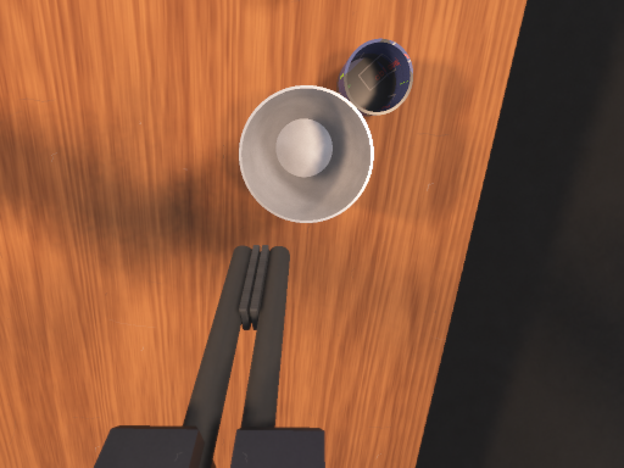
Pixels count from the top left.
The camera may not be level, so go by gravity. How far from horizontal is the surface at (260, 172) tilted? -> 82 degrees
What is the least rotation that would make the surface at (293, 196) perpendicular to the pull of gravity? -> 80 degrees
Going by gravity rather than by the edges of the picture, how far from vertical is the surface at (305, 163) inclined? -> 90 degrees
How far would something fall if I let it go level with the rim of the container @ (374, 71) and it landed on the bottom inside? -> 5.9 centimeters
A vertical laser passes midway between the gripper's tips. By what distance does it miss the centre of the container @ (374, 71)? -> 11.0 centimeters
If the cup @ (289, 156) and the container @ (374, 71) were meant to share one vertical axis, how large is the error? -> 8.0 centimeters
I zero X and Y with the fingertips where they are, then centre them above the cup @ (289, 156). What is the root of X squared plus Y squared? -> 3.0 centimeters
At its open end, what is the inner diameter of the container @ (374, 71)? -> 4.9 centimeters
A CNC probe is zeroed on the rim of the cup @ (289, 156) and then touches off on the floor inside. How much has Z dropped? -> 10.3 centimeters
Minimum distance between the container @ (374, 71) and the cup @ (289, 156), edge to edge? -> 0.9 centimeters
